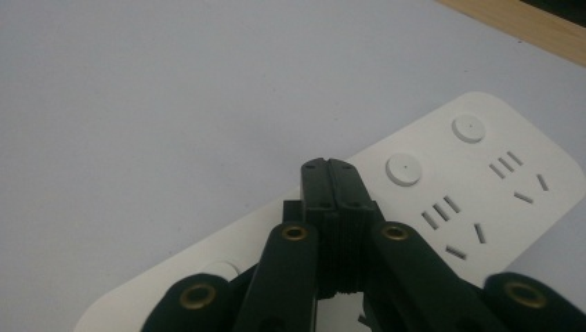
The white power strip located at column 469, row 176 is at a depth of 12.5 cm.
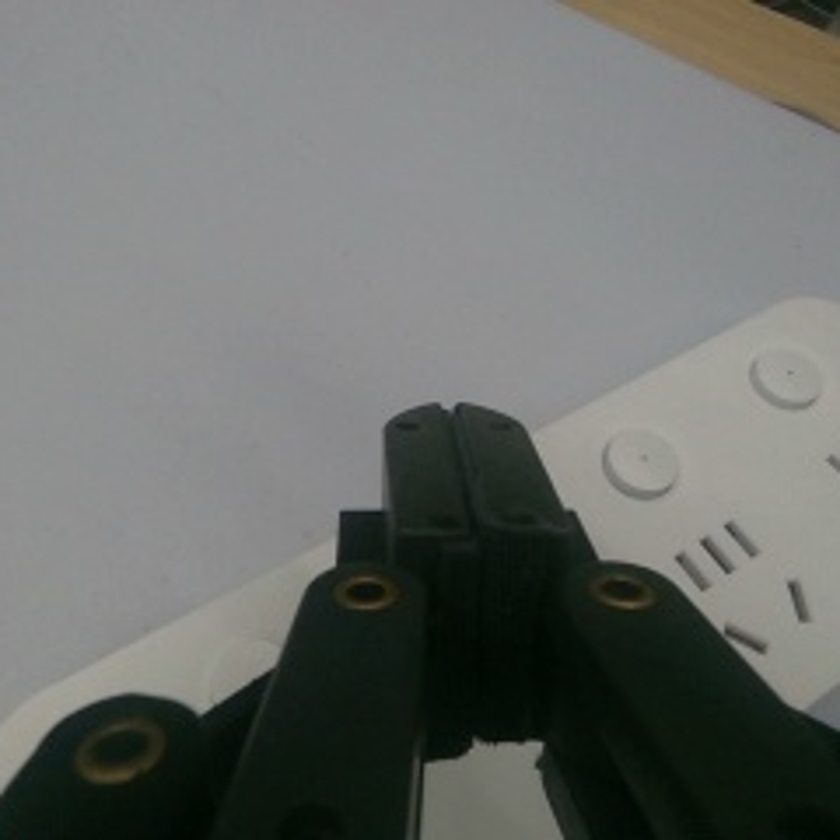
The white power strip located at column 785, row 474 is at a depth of 14.9 cm.
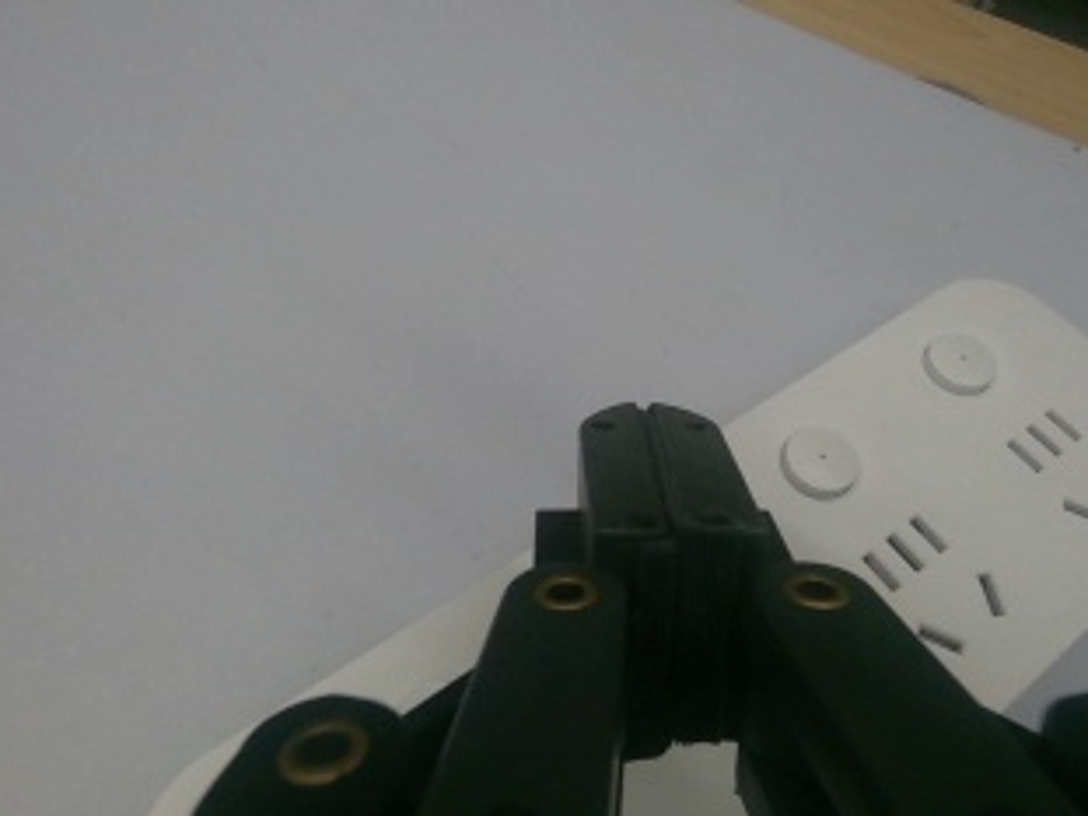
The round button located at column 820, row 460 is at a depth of 14.2 cm.
